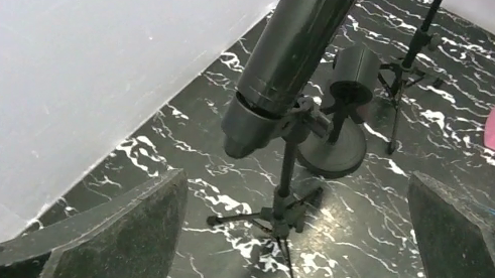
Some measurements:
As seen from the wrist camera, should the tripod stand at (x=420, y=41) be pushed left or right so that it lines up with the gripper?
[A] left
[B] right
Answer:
A
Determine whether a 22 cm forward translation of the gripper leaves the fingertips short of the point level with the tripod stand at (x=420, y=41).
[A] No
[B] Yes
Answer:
B
